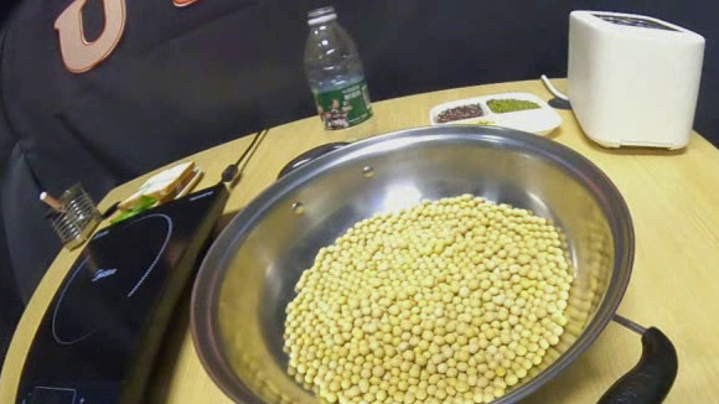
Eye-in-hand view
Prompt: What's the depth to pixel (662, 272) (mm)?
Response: Approximately 196 millimetres

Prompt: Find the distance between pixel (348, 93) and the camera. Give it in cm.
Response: Approximately 41.3 centimetres

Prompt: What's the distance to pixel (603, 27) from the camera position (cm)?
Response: Approximately 29.1 centimetres

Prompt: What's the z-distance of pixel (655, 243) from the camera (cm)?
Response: Approximately 22.1 centimetres

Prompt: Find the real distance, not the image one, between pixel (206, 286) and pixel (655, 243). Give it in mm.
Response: Approximately 303 millimetres

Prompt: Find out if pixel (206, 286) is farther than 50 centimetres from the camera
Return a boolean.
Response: False

